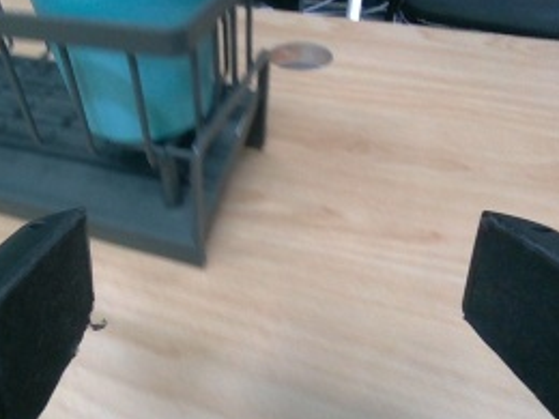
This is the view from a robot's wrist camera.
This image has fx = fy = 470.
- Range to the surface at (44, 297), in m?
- 0.07 meters
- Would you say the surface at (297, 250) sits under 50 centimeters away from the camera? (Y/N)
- Y
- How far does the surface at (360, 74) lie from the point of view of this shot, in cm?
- 34 centimeters
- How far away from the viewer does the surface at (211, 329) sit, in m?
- 0.18 meters
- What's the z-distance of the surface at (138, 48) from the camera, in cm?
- 14 centimeters
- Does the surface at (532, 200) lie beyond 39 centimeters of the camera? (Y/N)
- N
